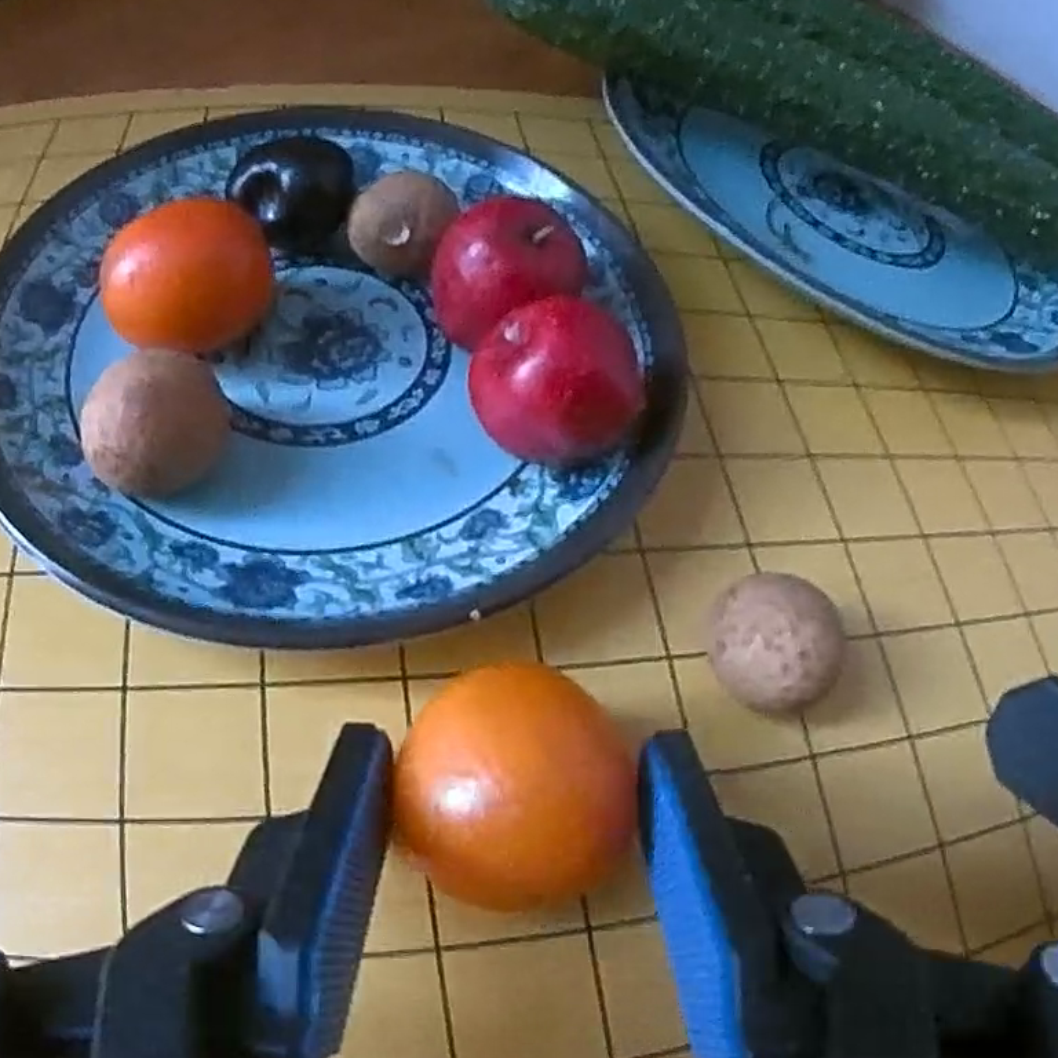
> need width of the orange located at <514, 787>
32 mm.
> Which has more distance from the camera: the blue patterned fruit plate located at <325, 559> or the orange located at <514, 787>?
The blue patterned fruit plate.
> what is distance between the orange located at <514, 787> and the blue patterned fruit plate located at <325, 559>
58 mm.
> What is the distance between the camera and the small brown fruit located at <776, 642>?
132 mm.
